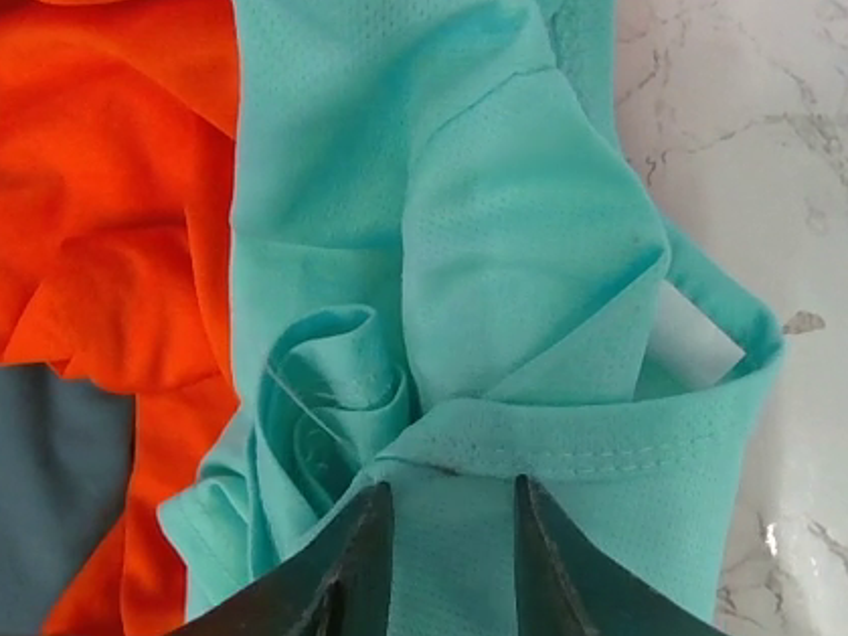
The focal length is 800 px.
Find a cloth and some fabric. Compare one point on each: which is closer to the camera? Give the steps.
Cloth: pixel (472, 308), depth ≈ 14.8 cm
Fabric: pixel (49, 221), depth ≈ 24.5 cm
Comparison: 14.8 < 24.5
Answer: cloth
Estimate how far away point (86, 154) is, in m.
0.238
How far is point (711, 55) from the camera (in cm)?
19.8
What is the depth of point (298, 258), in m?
0.174
